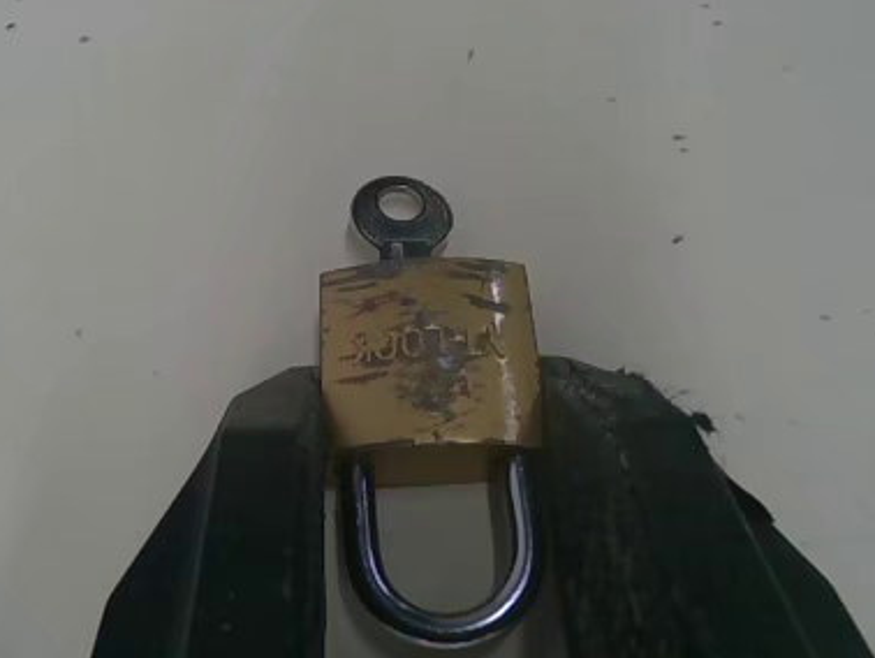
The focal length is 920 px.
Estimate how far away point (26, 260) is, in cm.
11.4
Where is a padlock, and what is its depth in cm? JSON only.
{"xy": [431, 369], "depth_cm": 9.3}
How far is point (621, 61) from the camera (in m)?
0.121
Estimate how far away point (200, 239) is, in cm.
11.4
